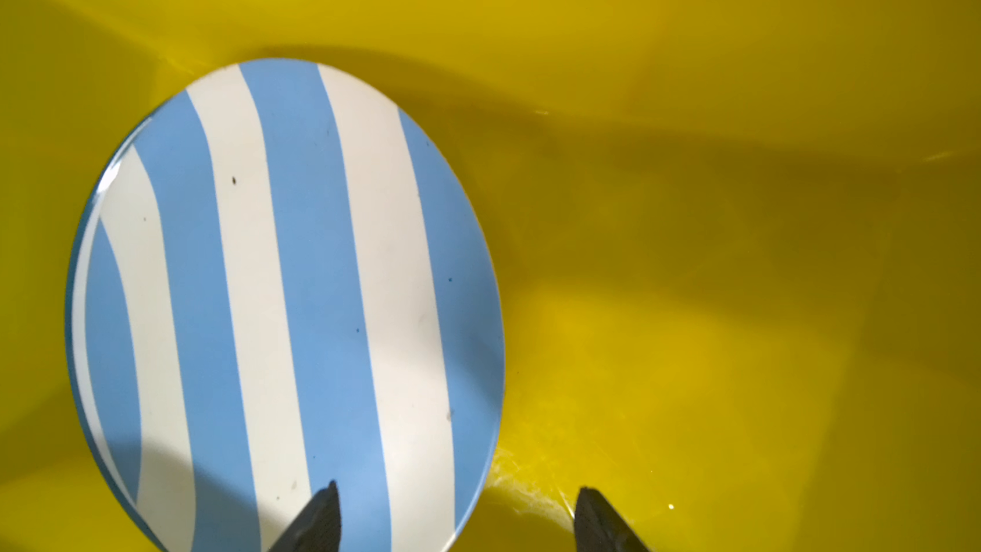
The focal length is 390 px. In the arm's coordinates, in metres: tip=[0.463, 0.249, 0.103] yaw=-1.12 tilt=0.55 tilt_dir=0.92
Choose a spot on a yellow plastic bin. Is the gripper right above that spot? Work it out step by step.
Yellow plastic bin: at (834, 408)
Going straight down, the gripper lands at: (477, 452)
Error right in the image ≈ 0.119 m
Error up in the image ≈ 0.009 m
Image right, in the arm's axes = (cos(yaw), sin(yaw)) = (cos(-1.12), sin(-1.12)) = (0.436, -0.900)
Image up, in the arm's axes = (-sin(yaw), cos(yaw)) = (0.900, 0.436)
Move = error right × image right + error up × image up = 0.119 × (0.436, -0.900) + 0.009 × (0.900, 0.436) = (0.060, -0.103) m
Goal = tip + move = (0.463, 0.249) + (0.060, -0.103) = (0.523, 0.146) m
Distance to move = √(0.060² + (-0.103)²) = 0.119 m
Lined up (within 0.02 m)? 0.119 ≥ 0.02, so no
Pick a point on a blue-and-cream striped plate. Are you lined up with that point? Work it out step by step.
Blue-and-cream striped plate: at (284, 309)
Going straight down, the gripper lands at: (477, 452)
Error right in the image ≈ -0.074 m
Error up in the image ≈ 0.042 m
Image right, in the arm's axes = (cos(yaw), sin(yaw)) = (cos(-1.12), sin(-1.12)) = (0.436, -0.900)
Image up, in the arm's axes = (-sin(yaw), cos(yaw)) = (0.900, 0.436)
Move = error right × image right + error up × image up = -0.074 × (0.436, -0.900) + 0.042 × (0.900, 0.436) = (0.006, 0.085) m
Goal = tip + move = (0.463, 0.249) + (0.006, 0.085) = (0.469, 0.334) m
Distance to move = √(0.006² + 0.085²) = 0.085 m
Lined up (within 0.02 m)? 0.085 ≥ 0.02, so no
